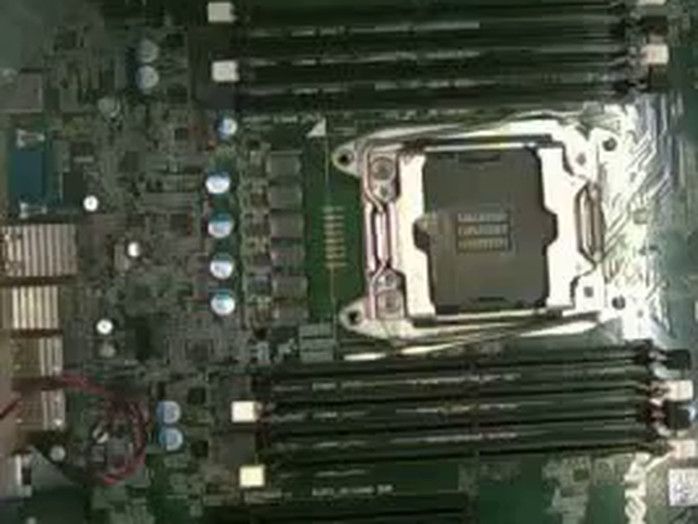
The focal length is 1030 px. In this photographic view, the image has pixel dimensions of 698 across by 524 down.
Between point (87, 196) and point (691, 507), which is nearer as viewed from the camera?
point (87, 196)

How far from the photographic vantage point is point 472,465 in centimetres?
36.5

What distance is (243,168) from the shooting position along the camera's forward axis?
1.169ft

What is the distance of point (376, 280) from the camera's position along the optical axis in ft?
1.176

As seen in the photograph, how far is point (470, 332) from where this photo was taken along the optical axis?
1.187ft

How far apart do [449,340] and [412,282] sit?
0.024 metres

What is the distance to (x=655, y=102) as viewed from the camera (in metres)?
0.365

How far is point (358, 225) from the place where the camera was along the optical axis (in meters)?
0.360

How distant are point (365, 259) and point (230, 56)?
0.084 metres

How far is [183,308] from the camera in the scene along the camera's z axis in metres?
0.357

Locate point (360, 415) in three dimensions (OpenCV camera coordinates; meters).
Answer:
(0.004, 0.053, 0.361)

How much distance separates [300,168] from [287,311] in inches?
1.96

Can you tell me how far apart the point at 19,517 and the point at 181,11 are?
0.582ft

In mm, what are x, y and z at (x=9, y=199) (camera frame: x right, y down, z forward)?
(-114, -21, 339)

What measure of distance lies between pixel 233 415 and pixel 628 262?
148mm

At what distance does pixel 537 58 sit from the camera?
0.360 metres

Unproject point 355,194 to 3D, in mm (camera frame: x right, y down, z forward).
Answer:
(2, -24, 359)

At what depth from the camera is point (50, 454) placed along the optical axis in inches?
13.74

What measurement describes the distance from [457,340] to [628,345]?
0.200 feet
